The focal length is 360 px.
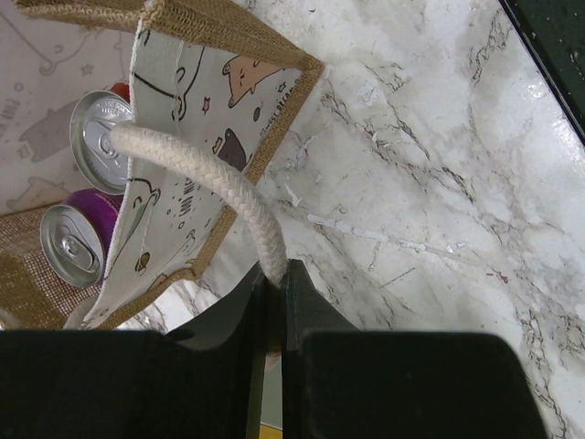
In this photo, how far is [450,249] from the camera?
0.817 ft

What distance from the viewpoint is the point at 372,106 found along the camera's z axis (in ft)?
0.799

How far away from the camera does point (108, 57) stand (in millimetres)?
258

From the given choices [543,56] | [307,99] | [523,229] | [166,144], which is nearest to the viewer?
[166,144]

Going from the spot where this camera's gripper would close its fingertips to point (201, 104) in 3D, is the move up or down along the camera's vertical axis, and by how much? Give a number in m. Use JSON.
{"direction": "up", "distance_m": 0.074}

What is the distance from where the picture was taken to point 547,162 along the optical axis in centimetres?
21.5

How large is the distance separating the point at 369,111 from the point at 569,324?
194 mm

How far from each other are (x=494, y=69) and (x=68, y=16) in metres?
0.220

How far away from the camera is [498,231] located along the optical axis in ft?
0.771

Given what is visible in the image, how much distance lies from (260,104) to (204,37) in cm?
8.5

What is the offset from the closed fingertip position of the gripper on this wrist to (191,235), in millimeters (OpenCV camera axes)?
(-62, -11, 89)

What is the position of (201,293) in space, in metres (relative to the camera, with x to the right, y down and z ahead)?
(-0.090, 0.066, 0.343)

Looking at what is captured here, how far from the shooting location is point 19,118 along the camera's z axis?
0.769 feet

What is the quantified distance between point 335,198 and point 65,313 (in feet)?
0.644

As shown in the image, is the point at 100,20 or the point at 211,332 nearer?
the point at 211,332

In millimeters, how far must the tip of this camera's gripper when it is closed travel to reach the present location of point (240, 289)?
42

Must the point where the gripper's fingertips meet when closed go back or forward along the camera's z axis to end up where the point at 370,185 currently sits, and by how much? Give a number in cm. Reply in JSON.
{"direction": "forward", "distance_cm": 10.9}

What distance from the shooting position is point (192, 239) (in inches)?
9.72

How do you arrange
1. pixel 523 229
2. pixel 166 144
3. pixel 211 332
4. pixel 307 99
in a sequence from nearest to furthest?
1. pixel 211 332
2. pixel 166 144
3. pixel 523 229
4. pixel 307 99

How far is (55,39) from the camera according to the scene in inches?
8.74

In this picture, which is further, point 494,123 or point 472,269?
point 472,269

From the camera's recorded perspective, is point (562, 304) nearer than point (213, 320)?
No

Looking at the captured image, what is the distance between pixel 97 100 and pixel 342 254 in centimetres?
19.0

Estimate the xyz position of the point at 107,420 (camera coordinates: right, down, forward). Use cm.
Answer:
(-1.6, 1.6, 3.0)

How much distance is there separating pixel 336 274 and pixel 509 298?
12.2cm

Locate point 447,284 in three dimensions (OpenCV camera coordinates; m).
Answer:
(0.109, 0.043, 0.256)

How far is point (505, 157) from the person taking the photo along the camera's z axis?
22.3cm
